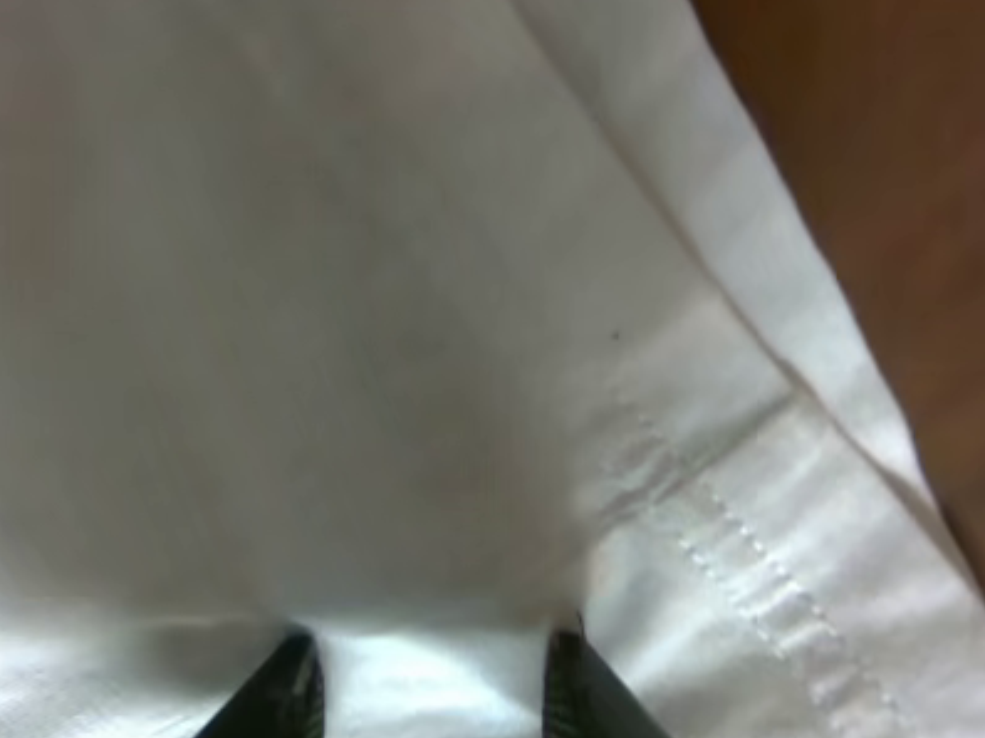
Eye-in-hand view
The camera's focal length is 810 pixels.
Which horizontal and vertical shift centers the end effector on the cloth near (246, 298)?
a: left: 1.8 cm and down: 4.8 cm b: left: 1.8 cm and up: 4.8 cm
b
